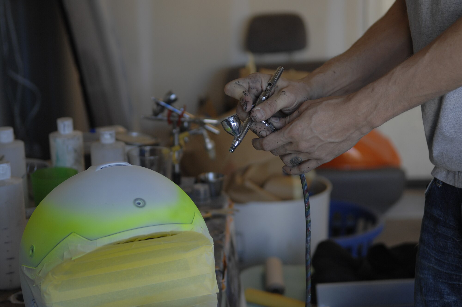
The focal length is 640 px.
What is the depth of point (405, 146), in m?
3.546
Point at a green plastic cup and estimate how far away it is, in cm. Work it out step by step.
Location: (48, 180)
Opposite edges: (32, 191), (73, 168)
Span in pixels = sqrt((73 - 32)^2 + (191 - 168)^2) = 47 px
Real span ≈ 10.4 cm
Depth = focal length * real span / span in pixels = 640 * 10.4 / 47 = 141.6 cm
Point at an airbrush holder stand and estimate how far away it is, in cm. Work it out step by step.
Location: (183, 128)
Opposite edges: (154, 97), (210, 158)
Span in pixels = sqrt((210 - 154)^2 + (158 - 97)^2) = 83 px
Real span ≈ 21.8 cm
Depth = focal length * real span / span in pixels = 640 * 21.8 / 83 = 168.1 cm
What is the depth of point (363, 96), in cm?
127.5
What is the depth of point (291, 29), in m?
3.248
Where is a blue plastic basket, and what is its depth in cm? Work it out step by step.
Location: (353, 226)
Opposite edges: (330, 205), (372, 242)
Span in pixels = sqrt((372 - 330)^2 + (242 - 205)^2) = 56 px
Real span ≈ 21.7 cm
Depth = focal length * real span / span in pixels = 640 * 21.7 / 56 = 248.0 cm
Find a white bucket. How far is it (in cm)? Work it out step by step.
Location: (281, 227)
Opposite edges: (237, 247), (329, 204)
Span in pixels = sqrt((329 - 237)^2 + (247 - 204)^2) = 102 px
Real span ≈ 32.9 cm
Depth = focal length * real span / span in pixels = 640 * 32.9 / 102 = 206.4 cm
